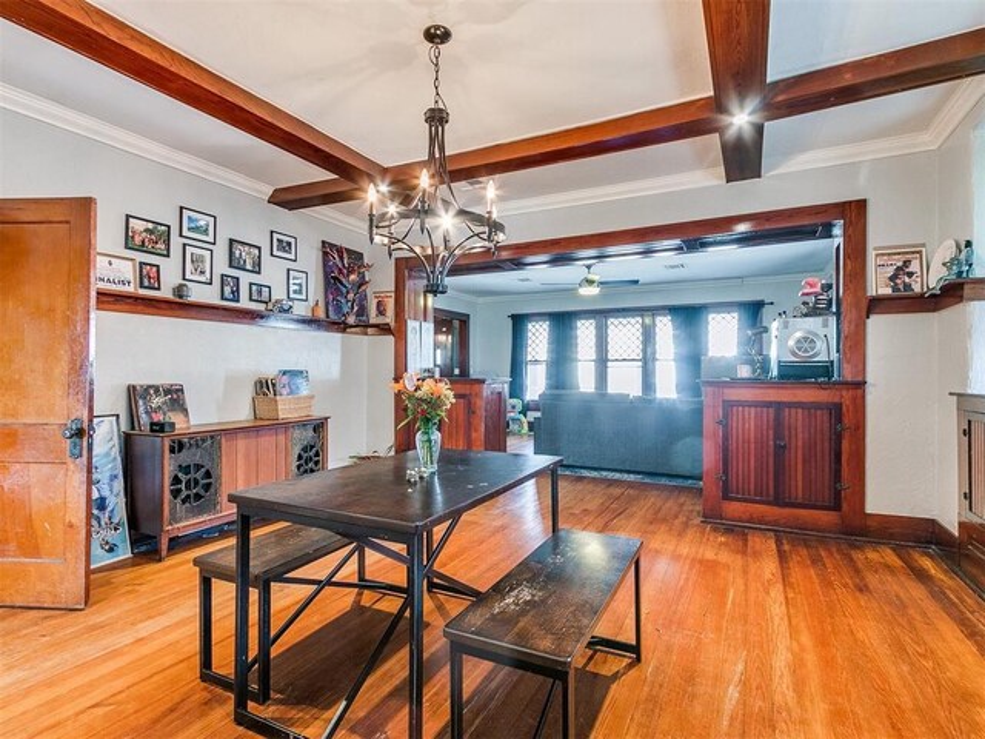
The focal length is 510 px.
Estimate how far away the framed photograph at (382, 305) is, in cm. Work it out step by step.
Edges: (381, 290), (381, 323)
True size ≈ 33.6 cm
Size in the image = 323 − 290 = 33 px
Distance = focal length × true size ÷ size in the image = 510 × 33.6 ÷ 33 = 519.3 cm
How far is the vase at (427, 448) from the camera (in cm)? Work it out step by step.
Edges: (428, 430), (428, 473)
True size ≈ 18.1 cm
Size in the image = 473 − 430 = 43 px
Distance = focal length × true size ÷ size in the image = 510 × 18.1 ÷ 43 = 214.7 cm
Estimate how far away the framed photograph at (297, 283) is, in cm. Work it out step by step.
Edges: (297, 269), (297, 301)
True size ≈ 28.5 cm
Size in the image = 301 − 269 = 32 px
Distance = focal length × true size ÷ size in the image = 510 × 28.5 ÷ 32 = 454.2 cm
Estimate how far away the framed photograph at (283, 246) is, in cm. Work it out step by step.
Edges: (283, 233), (283, 259)
True size ≈ 23.3 cm
Size in the image = 259 − 233 = 26 px
Distance = focal length × true size ÷ size in the image = 510 × 23.3 ÷ 26 = 457.0 cm
